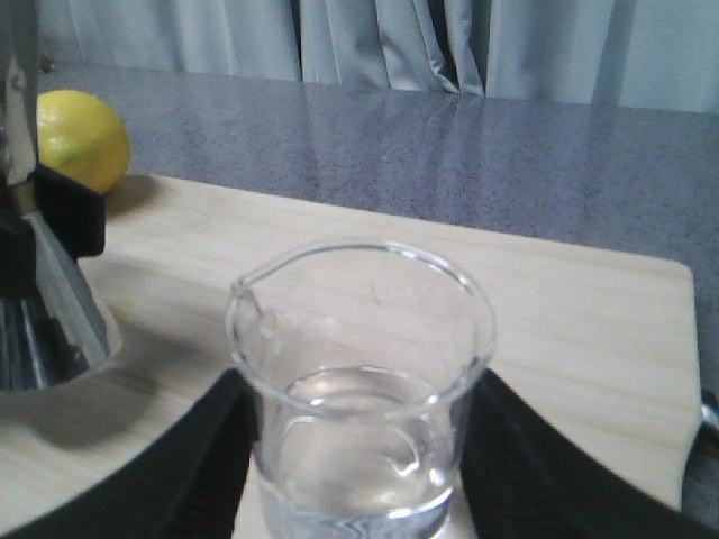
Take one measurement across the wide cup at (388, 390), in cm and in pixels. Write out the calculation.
Actual size ≈ 3.9 cm
Endpoints: (254, 390), (469, 390)
Size in the image = 469 - 254 = 215 px
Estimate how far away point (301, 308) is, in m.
0.12
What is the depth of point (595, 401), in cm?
18.3
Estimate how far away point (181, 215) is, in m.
0.32
